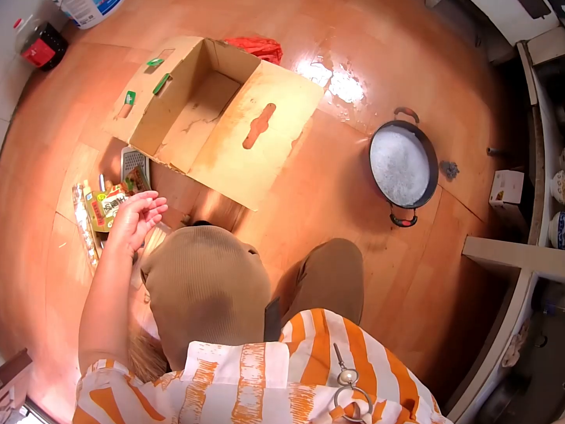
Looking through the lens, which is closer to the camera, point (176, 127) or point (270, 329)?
point (270, 329)

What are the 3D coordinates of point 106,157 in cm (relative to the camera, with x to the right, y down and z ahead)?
(-52.5, -16.8, 55.9)

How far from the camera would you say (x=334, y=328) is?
31.7 cm

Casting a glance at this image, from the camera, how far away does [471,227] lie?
75.7cm

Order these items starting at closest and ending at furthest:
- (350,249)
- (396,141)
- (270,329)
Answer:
(270,329) → (350,249) → (396,141)

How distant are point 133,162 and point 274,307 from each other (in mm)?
555

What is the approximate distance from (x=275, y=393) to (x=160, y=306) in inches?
5.42

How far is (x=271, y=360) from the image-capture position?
0.523 feet

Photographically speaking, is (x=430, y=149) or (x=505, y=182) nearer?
(x=430, y=149)

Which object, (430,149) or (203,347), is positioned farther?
(430,149)

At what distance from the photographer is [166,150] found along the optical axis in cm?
58.4

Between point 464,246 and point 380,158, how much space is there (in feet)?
1.786

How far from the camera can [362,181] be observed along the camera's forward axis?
2.200 feet

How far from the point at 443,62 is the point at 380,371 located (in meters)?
1.154

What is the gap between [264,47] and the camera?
0.582 m

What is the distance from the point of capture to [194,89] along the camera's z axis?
579 mm

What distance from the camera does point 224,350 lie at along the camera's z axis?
180mm

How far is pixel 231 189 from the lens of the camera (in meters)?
0.458

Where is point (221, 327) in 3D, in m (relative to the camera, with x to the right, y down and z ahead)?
(-0.056, 0.104, 0.195)

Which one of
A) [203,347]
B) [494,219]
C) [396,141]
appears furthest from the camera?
[494,219]

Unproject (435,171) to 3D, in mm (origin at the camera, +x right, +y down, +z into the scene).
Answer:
(455, -126, 606)

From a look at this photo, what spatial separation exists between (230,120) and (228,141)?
4.8 centimetres

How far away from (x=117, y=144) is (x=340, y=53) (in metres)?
0.752
